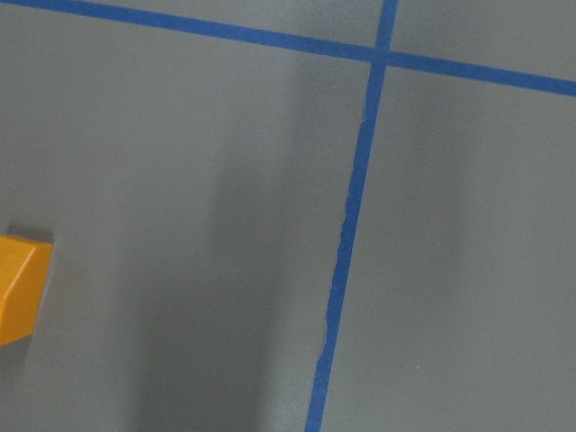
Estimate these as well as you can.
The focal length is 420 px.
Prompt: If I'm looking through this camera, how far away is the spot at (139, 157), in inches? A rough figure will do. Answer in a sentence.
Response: The distance from the camera to the spot at (139, 157) is 11 in.

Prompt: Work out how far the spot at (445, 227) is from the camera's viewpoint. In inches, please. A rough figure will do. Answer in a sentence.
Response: Relative to the camera, the spot at (445, 227) sits at a depth of 11 in.

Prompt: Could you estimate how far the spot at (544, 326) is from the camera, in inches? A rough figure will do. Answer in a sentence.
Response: The spot at (544, 326) lies at roughly 11 in from the camera.

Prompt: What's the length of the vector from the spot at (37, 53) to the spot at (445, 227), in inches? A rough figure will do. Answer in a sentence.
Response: The distance from the spot at (37, 53) to the spot at (445, 227) is 12 in.

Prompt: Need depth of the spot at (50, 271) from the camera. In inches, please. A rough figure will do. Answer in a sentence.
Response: The camera is separated from the spot at (50, 271) by 11 in.

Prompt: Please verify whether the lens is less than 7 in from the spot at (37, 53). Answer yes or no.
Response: no

